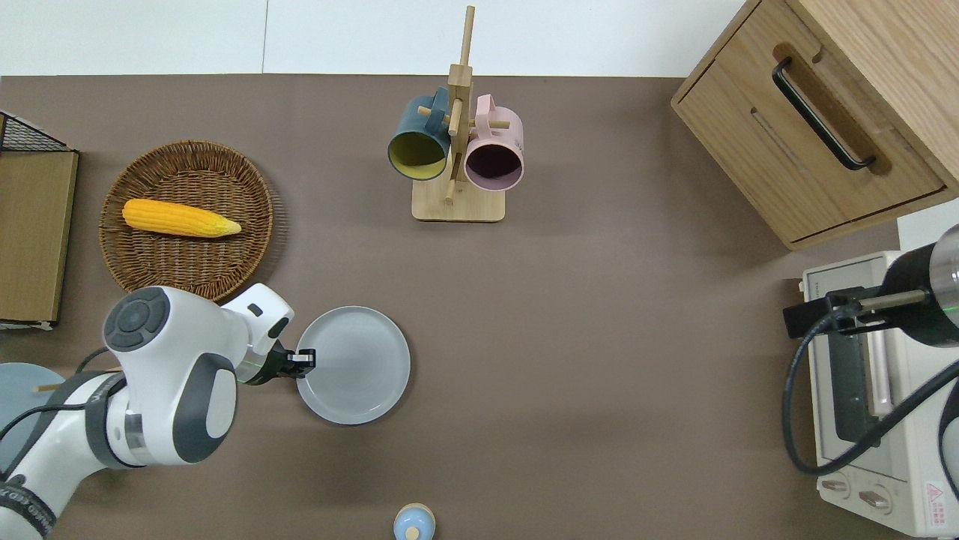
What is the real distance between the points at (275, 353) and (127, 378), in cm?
20.6
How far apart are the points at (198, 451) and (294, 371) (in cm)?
26.5
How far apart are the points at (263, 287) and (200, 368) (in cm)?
16.2
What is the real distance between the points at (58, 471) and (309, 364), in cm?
30.0
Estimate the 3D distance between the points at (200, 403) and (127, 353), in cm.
8.0
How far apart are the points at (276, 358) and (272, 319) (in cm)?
7.5
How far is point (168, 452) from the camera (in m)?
0.499
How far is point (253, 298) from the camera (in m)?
0.656
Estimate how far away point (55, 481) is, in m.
0.486
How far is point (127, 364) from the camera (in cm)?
49.0
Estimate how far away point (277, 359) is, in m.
0.694
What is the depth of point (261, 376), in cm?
67.8
